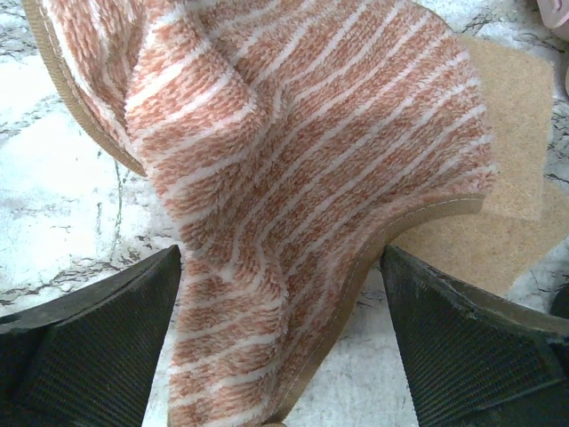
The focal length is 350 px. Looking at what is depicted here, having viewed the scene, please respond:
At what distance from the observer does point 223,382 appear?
141 mm

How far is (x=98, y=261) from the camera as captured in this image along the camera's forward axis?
17.9 cm

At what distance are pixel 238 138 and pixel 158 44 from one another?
3.9cm

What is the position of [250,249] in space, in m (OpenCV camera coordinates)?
(-0.015, 0.014, 0.148)

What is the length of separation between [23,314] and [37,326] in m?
0.016

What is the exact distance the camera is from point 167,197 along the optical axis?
0.128 metres

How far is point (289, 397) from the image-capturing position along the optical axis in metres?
0.148

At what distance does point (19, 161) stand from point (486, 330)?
229mm

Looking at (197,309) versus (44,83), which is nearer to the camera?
(197,309)

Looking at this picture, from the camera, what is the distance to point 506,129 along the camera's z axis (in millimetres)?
187

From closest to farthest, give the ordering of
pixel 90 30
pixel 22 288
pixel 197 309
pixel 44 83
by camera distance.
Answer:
pixel 90 30
pixel 197 309
pixel 22 288
pixel 44 83

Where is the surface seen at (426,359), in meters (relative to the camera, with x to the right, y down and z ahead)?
(0.042, 0.043, 0.104)

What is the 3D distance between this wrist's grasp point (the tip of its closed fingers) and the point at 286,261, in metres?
0.013

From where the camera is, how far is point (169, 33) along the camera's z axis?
111 millimetres

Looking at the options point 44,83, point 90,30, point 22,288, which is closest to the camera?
point 90,30

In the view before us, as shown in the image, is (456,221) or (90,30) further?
(456,221)

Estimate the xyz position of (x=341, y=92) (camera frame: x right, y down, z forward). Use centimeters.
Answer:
(2.5, -5.5, 15.7)

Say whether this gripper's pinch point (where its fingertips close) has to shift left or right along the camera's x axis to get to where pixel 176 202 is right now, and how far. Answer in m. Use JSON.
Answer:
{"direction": "left", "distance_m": 0.035}

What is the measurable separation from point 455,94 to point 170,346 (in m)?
0.183

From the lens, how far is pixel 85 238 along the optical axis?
0.596 feet

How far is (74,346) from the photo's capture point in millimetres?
74

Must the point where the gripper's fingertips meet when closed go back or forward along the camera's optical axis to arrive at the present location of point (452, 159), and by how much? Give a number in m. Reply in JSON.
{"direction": "forward", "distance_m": 0.019}

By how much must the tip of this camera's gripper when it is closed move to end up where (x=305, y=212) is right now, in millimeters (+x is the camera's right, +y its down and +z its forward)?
(14, -20, 12)

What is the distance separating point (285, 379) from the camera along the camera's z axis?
150 mm

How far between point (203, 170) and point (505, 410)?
109 millimetres

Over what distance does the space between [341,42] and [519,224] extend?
131 millimetres

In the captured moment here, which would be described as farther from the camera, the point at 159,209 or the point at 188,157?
the point at 159,209
